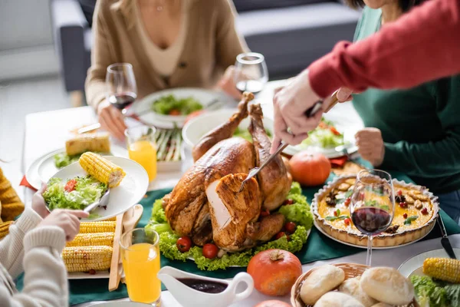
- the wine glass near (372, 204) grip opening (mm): 91
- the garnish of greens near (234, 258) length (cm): 35.6
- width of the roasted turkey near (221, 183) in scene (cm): 23.0
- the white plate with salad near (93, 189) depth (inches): 64.7
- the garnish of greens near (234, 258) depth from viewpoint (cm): 172.0
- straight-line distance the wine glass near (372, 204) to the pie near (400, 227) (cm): 24.1
